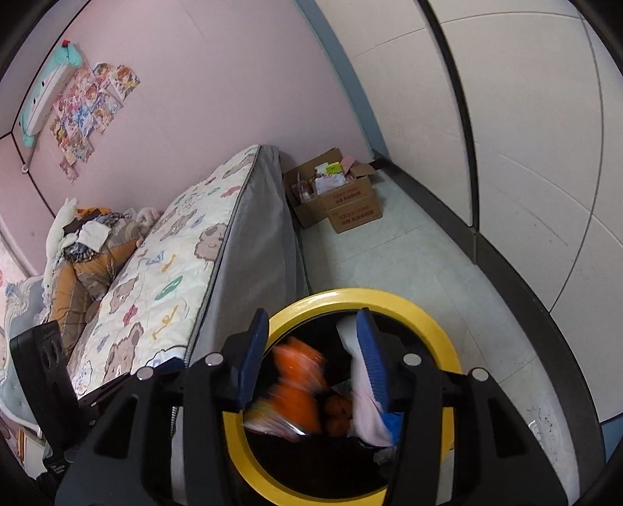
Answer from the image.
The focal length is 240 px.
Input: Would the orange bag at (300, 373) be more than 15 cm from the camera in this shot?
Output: Yes
